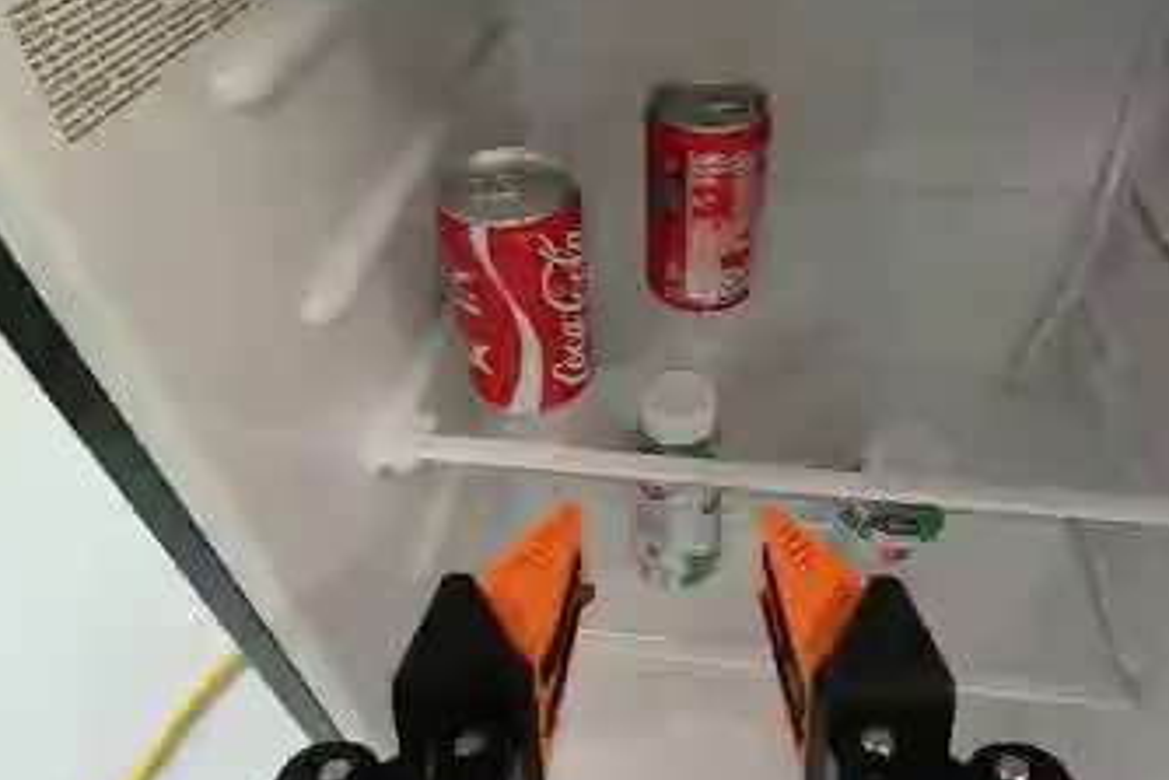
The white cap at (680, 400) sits 42.3cm from the camera.
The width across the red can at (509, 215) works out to 5.4cm.
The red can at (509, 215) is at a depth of 31.7cm.
